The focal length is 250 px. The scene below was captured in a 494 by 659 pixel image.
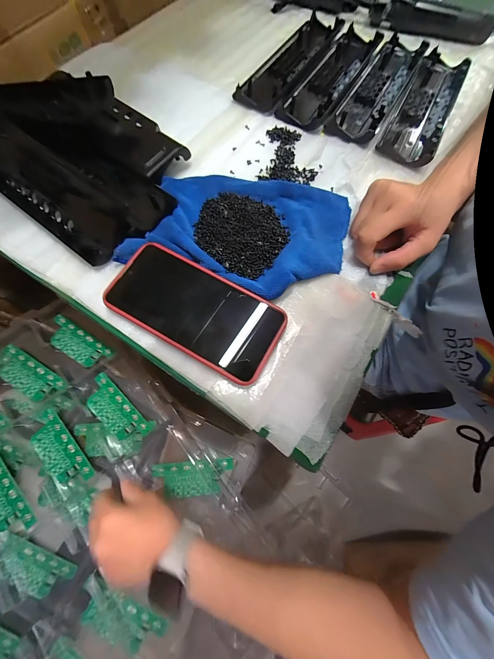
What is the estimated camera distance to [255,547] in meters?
0.78

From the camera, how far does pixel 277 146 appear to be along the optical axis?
12.74 inches

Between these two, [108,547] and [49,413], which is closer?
[108,547]

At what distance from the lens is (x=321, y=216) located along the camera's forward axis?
0.28 metres

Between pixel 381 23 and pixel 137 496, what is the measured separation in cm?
80.5

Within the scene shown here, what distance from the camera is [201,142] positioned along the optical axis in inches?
12.66

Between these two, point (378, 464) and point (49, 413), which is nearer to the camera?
point (49, 413)

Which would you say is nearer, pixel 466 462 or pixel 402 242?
pixel 402 242

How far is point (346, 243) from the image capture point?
0.28m

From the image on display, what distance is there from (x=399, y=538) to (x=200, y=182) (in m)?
1.15

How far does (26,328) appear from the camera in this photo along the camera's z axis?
1.609 feet

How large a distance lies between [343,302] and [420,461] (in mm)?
765

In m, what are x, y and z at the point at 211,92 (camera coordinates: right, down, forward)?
(-0.051, -0.347, 0.359)

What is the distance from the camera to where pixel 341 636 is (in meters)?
0.21

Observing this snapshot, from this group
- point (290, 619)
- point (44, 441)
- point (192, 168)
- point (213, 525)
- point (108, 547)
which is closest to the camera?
point (290, 619)

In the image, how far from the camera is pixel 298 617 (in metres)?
0.21

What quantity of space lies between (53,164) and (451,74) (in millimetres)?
555

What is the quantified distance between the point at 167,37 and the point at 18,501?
79.1 centimetres

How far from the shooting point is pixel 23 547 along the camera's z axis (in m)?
0.38

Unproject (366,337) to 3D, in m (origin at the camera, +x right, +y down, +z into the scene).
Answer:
(0.116, 0.008, 0.240)

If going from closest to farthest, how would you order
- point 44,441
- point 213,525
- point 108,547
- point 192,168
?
point 108,547
point 192,168
point 44,441
point 213,525

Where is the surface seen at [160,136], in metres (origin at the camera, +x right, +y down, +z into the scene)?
(-0.106, -0.237, 0.301)

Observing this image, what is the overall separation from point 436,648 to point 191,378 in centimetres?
26.4
